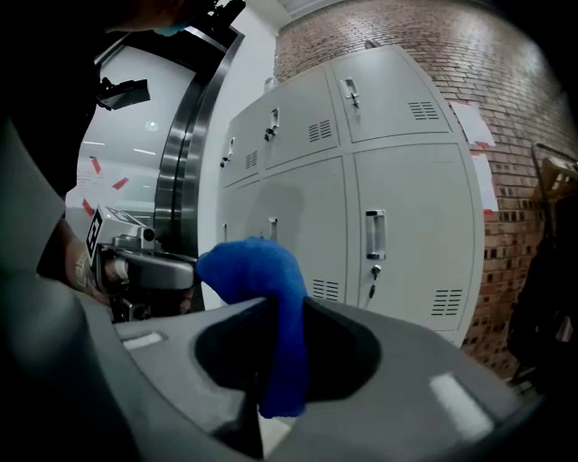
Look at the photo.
At what distance from the camera does the cloth at (288, 311) appear, in mm? Roughly is fine.
Answer:
96
Checking: how far is point (170, 225) from my camera right now, in mm? Roughly is fine.
Answer:
552
Give me the depth of the doors at (406, 226). (Unit: mm) Roughly is fine.
Answer:
232
Seen from the camera, which is farther off, point (243, 123) or point (316, 252)?
Answer:
point (243, 123)
Which object lies further away from the lens, point (243, 147) or point (193, 319)?
Answer:
point (243, 147)
